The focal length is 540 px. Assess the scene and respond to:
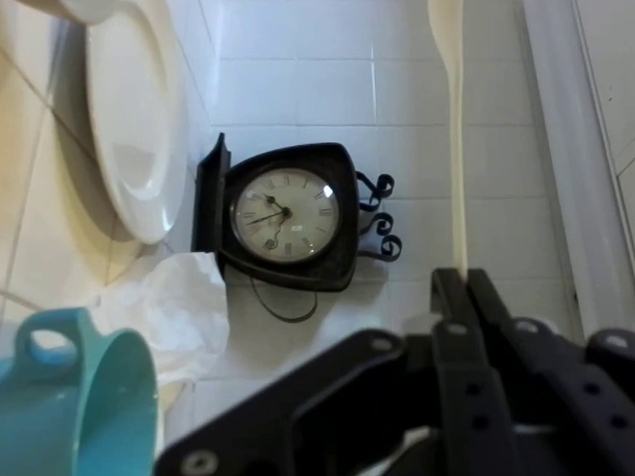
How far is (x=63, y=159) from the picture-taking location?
34.0cm

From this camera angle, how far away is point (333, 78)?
2.579 ft

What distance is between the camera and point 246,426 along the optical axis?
0.311 feet

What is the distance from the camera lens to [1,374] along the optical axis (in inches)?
9.44

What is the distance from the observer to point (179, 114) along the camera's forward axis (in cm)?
52.0

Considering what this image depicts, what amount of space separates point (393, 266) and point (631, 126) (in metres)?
0.313

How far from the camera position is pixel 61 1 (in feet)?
0.758

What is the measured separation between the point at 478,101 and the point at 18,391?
0.689 metres

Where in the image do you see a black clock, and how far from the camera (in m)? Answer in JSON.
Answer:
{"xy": [288, 216], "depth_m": 0.674}

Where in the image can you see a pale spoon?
(456,86)

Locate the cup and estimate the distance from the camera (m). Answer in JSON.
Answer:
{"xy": [13, 435], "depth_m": 0.215}

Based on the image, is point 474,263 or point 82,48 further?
point 474,263

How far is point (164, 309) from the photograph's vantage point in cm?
44.1

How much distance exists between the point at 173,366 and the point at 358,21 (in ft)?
2.024

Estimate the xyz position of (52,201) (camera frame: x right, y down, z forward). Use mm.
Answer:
(-152, -21, 328)

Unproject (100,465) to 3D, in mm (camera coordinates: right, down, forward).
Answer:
(-113, 120, 296)

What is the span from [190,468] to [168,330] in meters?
0.363

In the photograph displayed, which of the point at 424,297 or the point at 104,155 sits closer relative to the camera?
the point at 104,155

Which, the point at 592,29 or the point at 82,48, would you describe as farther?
the point at 592,29

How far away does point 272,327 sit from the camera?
664mm
